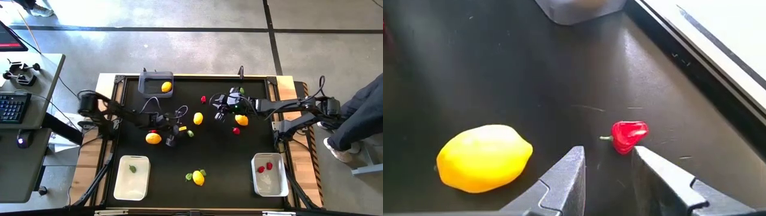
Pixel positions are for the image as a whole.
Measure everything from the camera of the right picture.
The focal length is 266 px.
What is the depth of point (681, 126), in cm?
28.6
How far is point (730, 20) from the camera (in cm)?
195.2
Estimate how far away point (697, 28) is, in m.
0.379
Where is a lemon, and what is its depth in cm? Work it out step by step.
Location: (484, 156)
Edges: (474, 129), (494, 187)
Size in the image = sqrt((494 - 474)**2 + (187 - 129)**2) = 61 px
Real size ~ 4.7 cm
Distance = focal length * real size / size in the image = 266 * 4.7 / 61 = 20.5 cm
